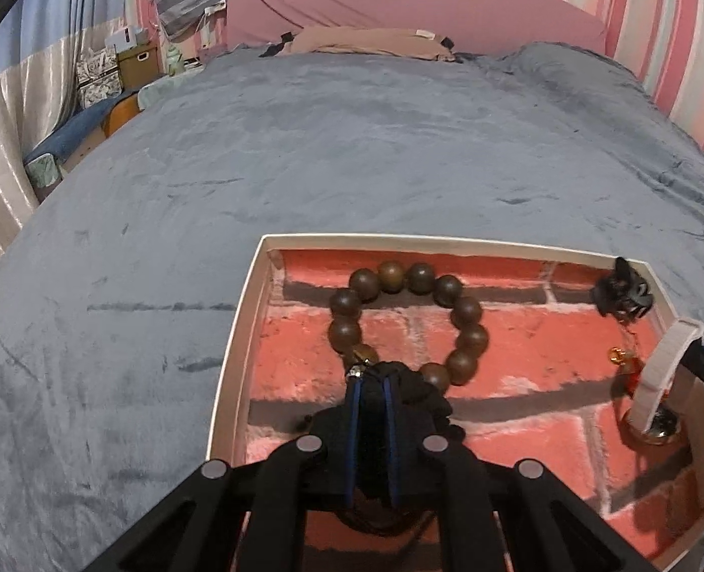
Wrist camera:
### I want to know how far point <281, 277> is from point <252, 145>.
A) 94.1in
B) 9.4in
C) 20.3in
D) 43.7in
B)

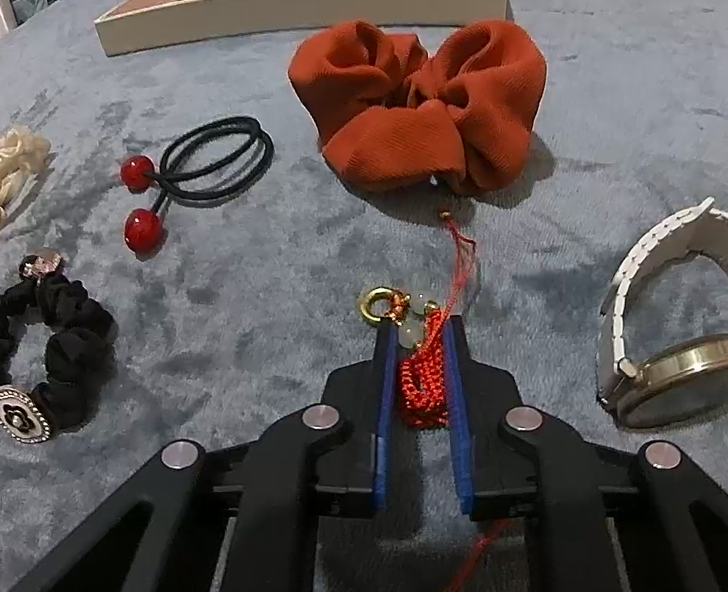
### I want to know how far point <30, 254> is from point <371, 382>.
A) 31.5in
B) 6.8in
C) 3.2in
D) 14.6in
B)

